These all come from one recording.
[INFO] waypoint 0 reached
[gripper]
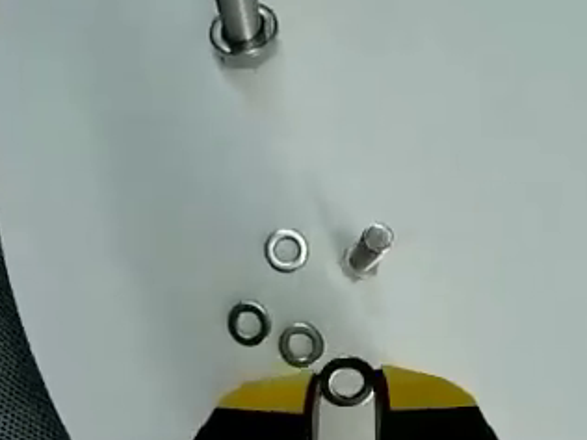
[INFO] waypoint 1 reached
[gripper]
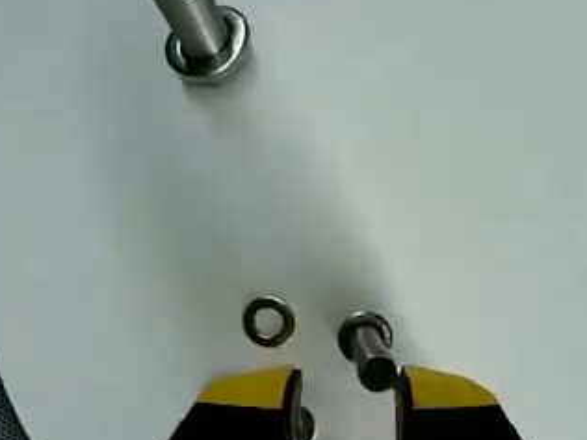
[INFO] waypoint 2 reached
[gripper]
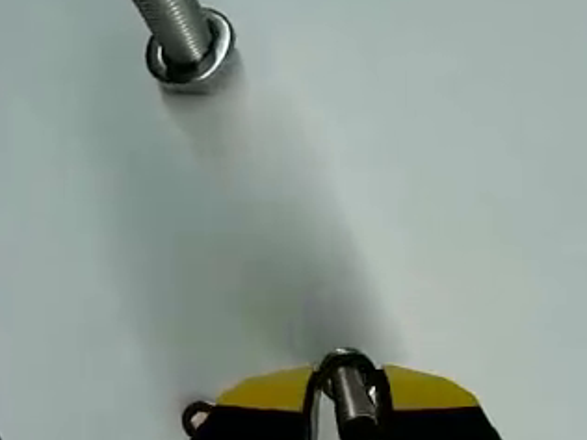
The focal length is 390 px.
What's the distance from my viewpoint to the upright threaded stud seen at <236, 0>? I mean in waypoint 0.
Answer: ~15.9 cm
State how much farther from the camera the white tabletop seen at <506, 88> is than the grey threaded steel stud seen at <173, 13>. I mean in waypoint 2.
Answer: ~3.8 cm
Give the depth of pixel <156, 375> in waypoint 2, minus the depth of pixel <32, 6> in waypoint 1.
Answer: -5.1 cm
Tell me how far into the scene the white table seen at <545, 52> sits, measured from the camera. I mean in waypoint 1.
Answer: ~15.3 cm
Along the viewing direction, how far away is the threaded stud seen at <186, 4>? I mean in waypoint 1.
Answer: ~11.8 cm
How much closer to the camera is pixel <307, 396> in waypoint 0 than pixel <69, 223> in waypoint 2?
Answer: 6.4 cm
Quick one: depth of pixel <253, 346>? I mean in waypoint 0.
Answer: ~17.1 cm
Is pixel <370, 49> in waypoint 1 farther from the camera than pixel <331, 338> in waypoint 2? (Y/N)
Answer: Y
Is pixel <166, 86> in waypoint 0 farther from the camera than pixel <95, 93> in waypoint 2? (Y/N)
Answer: Y
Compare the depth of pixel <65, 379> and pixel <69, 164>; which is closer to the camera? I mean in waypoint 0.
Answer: pixel <65, 379>
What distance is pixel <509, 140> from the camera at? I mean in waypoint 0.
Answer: ~18.5 cm
